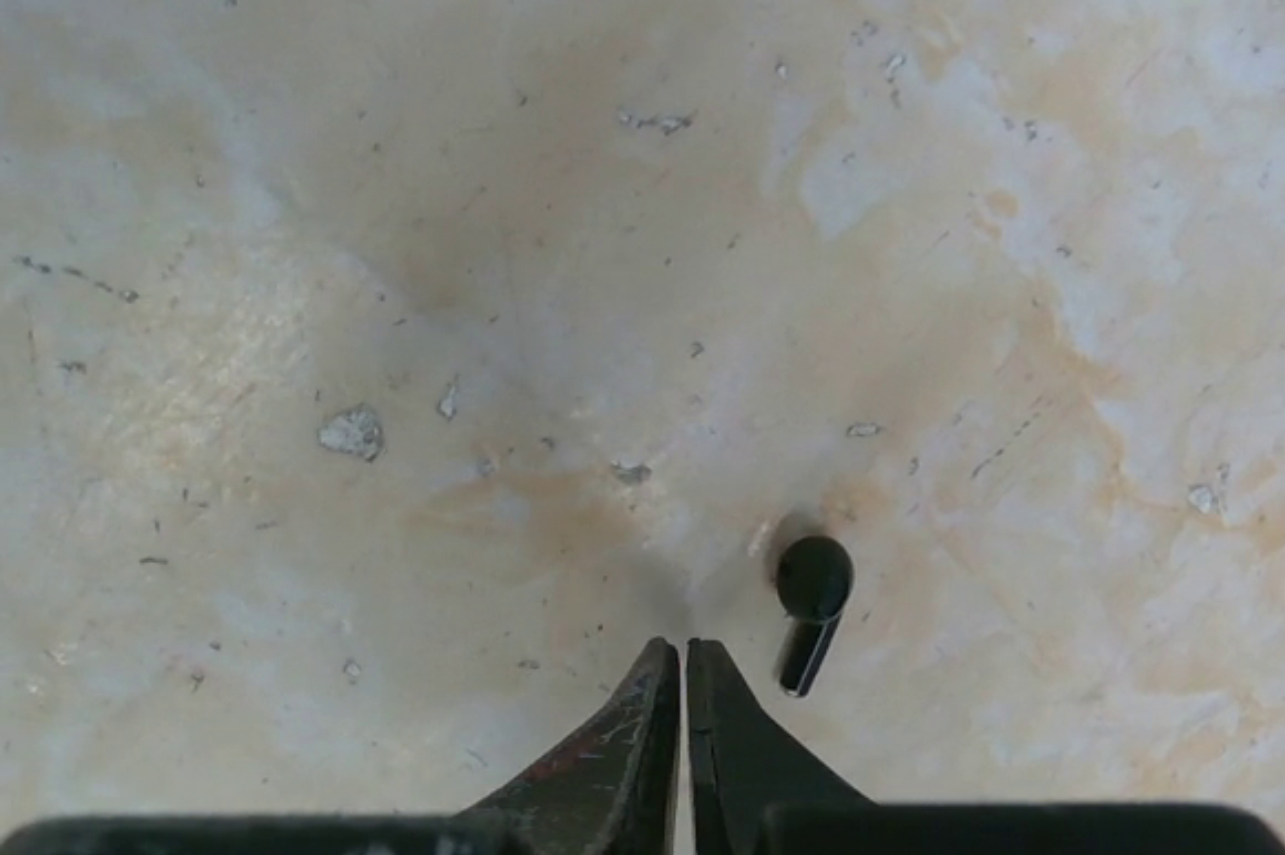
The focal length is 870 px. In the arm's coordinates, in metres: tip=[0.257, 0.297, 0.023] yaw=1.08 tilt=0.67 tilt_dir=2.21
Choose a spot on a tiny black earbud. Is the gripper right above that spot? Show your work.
Tiny black earbud: at (814, 565)
Where the gripper would land: (672, 637)
Gap right in the image: about 0.023 m
Gap up in the image: about 0.014 m
Image right, in the arm's axes = (cos(yaw), sin(yaw)) = (cos(1.08), sin(1.08)) = (0.471, 0.882)
Image up, in the arm's axes = (-sin(yaw), cos(yaw)) = (-0.882, 0.471)
Move = gap right * image right + gap up * image up = 0.023 * (0.471, 0.882) + 0.014 * (-0.882, 0.471) = (-0.002, 0.027) m
Goal = tip + move = (0.257, 0.297) + (-0.002, 0.027) = (0.255, 0.324) m
Length of the move = sqrt((-0.002)^2 + 0.027^2) = 0.027 m
Lined up (within 0.02 m)? 0.027 >= 0.02, so no
